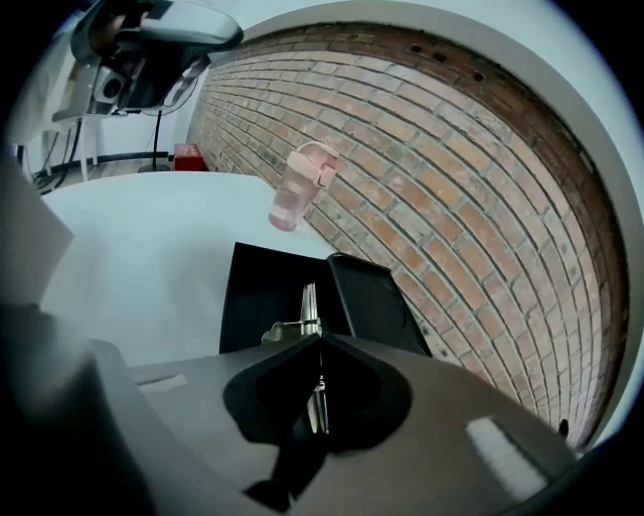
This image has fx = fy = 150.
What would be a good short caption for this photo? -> Gripper with cutlery beside a brick wall
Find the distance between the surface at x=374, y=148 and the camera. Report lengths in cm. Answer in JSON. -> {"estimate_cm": 34.7}
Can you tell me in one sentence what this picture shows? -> A gripper holds a shiny metal utensil over a black tray on a white table, with a pink bottle and a brick wall beyond.
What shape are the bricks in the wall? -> The bricks are rectangular.
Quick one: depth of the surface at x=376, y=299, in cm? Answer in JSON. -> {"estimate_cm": 21.0}
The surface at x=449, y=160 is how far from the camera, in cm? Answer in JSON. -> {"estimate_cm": 25.9}
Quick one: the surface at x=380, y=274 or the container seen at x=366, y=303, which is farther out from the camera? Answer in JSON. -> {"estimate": "surface at x=380, y=274"}
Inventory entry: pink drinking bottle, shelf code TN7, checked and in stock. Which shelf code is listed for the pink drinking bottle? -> The shelf code listed is TN7.
